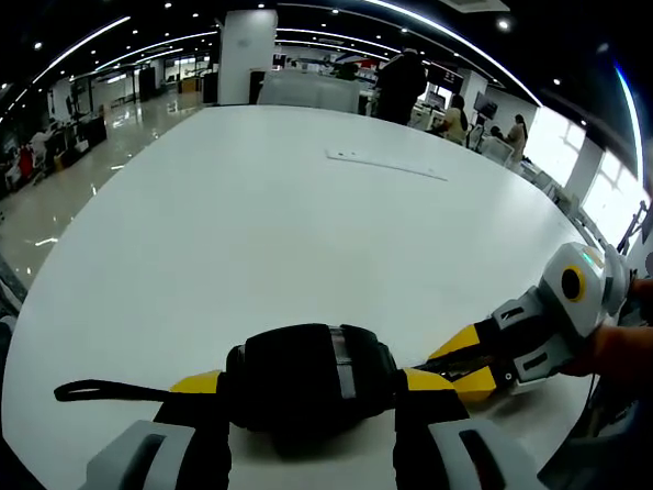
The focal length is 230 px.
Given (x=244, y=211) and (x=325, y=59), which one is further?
(x=325, y=59)

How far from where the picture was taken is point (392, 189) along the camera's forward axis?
15.08 inches

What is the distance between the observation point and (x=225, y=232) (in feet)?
0.785

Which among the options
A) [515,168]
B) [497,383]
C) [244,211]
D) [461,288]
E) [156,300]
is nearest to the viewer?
[497,383]

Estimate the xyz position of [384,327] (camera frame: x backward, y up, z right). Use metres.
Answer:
(-0.187, -0.071, 0.050)

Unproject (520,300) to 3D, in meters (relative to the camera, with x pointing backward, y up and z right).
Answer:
(-0.156, -0.048, 0.180)

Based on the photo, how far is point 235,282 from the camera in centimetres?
19.5

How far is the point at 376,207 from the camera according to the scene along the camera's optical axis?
32.9 centimetres

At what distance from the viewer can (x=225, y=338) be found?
156mm

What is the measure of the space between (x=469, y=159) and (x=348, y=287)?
0.896 meters

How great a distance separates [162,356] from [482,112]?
14.716 ft

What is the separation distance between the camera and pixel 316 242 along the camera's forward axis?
0.824 feet

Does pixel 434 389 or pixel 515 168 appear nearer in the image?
pixel 434 389

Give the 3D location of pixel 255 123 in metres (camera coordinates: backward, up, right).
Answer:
(-0.570, 0.342, -0.198)

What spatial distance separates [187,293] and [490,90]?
7.693m

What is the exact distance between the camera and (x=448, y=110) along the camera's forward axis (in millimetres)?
2630

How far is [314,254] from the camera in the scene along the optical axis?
0.238 metres

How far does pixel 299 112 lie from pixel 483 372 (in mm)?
874

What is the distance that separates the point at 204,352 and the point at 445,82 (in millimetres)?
4257

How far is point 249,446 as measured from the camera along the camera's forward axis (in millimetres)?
101

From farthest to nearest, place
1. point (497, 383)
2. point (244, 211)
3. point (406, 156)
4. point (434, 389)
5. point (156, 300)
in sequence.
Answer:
point (406, 156) > point (244, 211) > point (156, 300) > point (497, 383) > point (434, 389)
